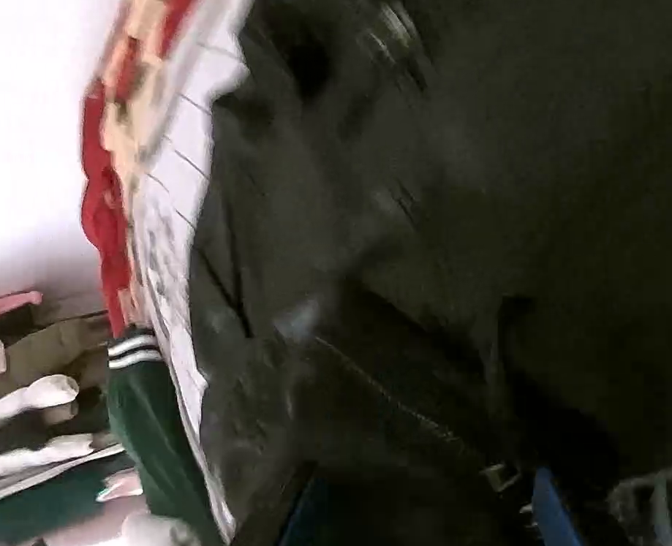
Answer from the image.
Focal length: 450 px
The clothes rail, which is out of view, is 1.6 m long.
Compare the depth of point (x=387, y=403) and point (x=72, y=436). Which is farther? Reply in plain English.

That's point (x=72, y=436).

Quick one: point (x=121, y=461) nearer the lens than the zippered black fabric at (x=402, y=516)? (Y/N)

N

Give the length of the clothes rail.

1.6 m

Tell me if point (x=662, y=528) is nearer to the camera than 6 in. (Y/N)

Y

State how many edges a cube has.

12 edges

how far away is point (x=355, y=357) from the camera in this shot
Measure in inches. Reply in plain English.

Estimated at 5.1 in.

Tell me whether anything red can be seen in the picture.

Yes, there is something red in the picture.

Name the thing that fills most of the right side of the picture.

a dark jacket or similar garment

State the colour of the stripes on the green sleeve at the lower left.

The stripes are white.

